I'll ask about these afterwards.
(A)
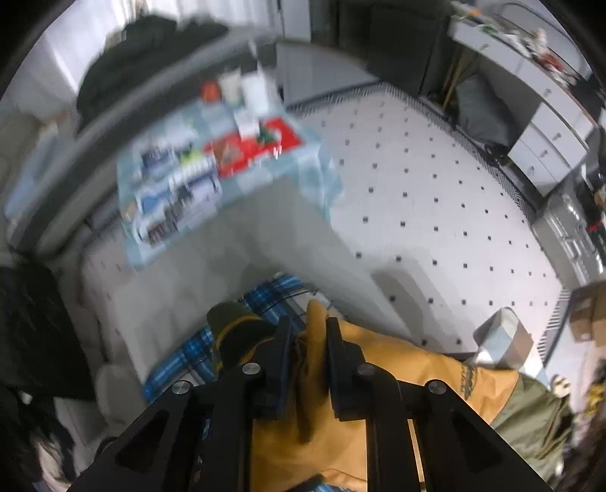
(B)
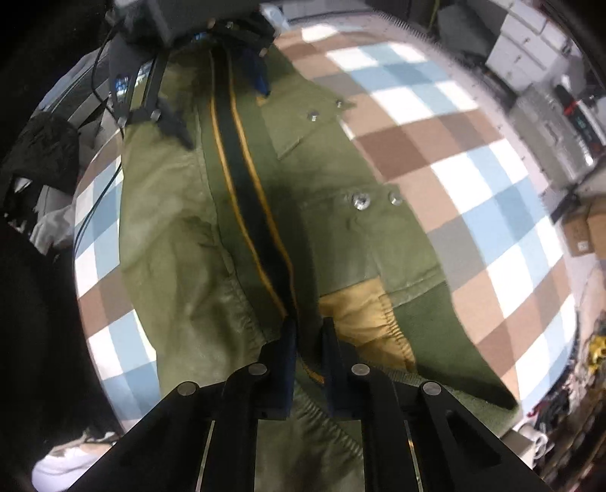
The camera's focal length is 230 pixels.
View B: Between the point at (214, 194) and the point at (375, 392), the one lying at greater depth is the point at (214, 194).
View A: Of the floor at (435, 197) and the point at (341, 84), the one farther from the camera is the point at (341, 84).
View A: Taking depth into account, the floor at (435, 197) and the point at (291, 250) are 86.7 cm apart.
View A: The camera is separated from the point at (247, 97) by 58.5 cm.
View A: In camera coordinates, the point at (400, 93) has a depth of 123.1 cm.
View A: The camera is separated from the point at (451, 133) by 106.3 cm.
